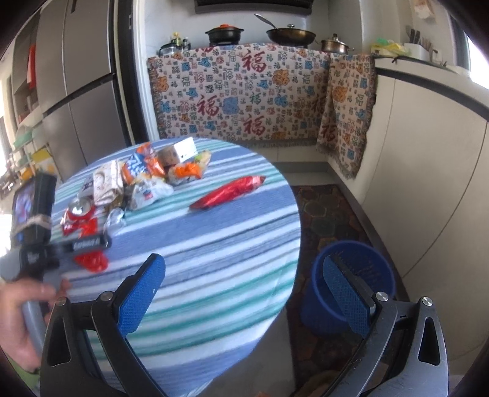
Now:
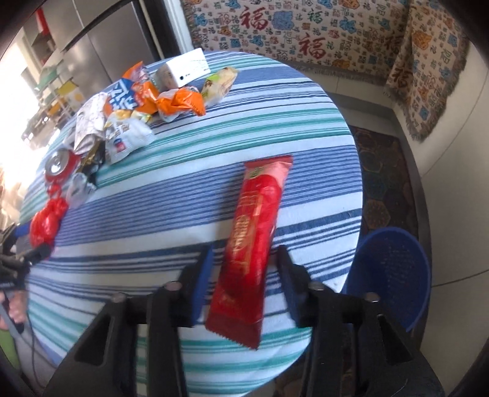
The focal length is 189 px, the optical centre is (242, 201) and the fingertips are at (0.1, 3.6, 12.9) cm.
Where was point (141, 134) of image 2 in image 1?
[165, 188]
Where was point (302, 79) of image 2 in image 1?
[251, 154]
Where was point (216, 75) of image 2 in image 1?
[199, 155]
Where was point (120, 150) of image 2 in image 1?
[148, 198]
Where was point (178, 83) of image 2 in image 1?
[180, 160]
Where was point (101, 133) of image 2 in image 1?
[120, 189]
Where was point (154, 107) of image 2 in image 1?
[162, 175]
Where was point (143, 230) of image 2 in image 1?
[177, 240]
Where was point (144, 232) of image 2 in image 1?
[178, 241]
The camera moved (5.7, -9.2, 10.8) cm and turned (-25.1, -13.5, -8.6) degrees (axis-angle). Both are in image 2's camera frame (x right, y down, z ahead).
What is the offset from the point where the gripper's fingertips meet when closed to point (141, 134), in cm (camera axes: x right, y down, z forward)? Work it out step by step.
In image 1: (165, 188)
Lens distortion: too large to triangulate
Estimated depth ≈ 16.1 cm
Right of the camera ≈ -10.1 cm
Down from the camera ≈ -6.7 cm
From the fingertips = (right, down, depth) − fingertips = (-10.1, -6.7, 16.1) − (0.1, 3.6, 12.9) = (-10.2, -10.3, 3.2) cm
Between the fingers? no
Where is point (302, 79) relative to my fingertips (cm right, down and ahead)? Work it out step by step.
In image 1: (251, 154)
Lens distortion: too large to triangulate
Estimated depth ≈ 23.0 cm
Right of the camera ≈ 8.9 cm
Down from the camera ≈ -18.2 cm
From the fingertips = (right, down, depth) − fingertips = (8.9, -18.2, 23.0) − (0.1, 3.6, 12.9) = (8.8, -21.8, 10.1) cm
Between the fingers? no
